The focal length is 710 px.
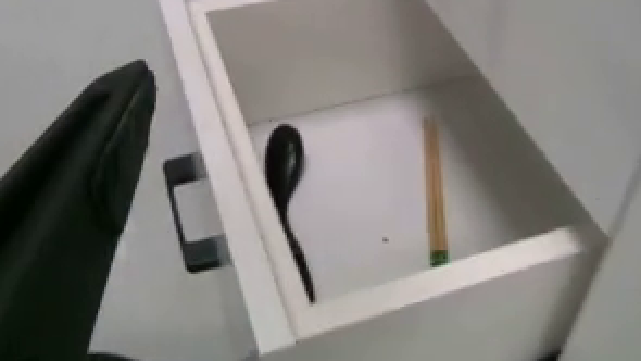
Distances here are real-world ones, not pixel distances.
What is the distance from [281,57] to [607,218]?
36.5 cm

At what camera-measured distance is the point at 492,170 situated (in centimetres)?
62.4

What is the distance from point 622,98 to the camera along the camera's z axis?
0.34m

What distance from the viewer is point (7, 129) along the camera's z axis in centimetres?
124.8

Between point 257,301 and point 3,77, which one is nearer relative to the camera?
point 257,301

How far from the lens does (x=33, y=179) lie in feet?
0.32

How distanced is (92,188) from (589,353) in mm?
403

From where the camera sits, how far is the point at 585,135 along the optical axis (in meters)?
0.38

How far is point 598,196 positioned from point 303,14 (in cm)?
33.8

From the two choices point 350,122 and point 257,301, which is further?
point 350,122

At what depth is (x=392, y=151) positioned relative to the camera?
659mm

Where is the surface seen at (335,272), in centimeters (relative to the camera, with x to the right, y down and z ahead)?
(1.3, 7.3, 58.6)

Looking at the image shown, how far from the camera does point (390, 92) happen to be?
0.71 meters

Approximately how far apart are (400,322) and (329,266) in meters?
0.20

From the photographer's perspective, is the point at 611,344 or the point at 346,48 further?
the point at 346,48

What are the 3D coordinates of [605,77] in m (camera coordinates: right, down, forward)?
(0.142, -0.051, 0.345)

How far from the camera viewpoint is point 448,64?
27.59 inches
